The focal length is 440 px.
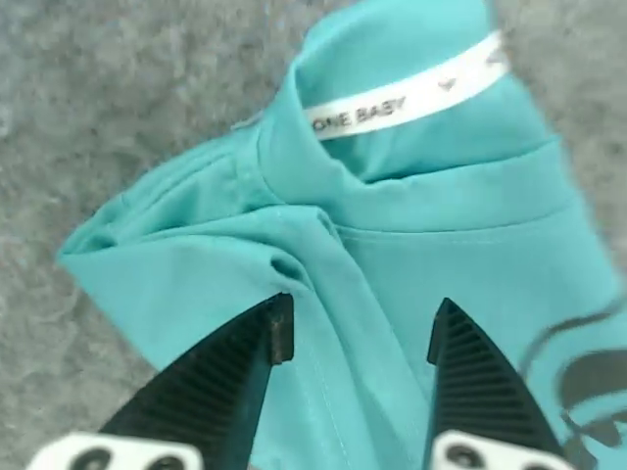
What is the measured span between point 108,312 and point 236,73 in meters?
0.078

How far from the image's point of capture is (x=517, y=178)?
0.123 m

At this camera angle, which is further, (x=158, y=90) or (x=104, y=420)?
(x=104, y=420)

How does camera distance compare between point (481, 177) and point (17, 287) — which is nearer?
point (481, 177)

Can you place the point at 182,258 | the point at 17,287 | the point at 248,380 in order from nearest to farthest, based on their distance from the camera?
the point at 248,380 < the point at 182,258 < the point at 17,287

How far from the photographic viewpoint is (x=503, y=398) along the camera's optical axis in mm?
88

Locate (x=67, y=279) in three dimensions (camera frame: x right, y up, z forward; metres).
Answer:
(-0.083, -0.014, 0.144)

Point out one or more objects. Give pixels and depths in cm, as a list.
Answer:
- teal shirt (421, 225): 12.7 cm

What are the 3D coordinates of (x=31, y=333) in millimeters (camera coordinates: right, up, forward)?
(-98, -33, 149)

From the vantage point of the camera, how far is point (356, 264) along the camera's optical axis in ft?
0.413

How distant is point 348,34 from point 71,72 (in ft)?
0.266

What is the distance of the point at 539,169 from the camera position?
0.123m

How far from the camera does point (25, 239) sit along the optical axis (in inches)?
5.47

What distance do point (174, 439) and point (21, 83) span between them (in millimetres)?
110

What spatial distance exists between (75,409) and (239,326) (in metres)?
0.093

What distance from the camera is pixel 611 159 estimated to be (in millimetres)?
142

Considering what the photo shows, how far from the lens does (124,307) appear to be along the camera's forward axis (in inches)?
4.97

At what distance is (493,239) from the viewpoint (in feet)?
0.429
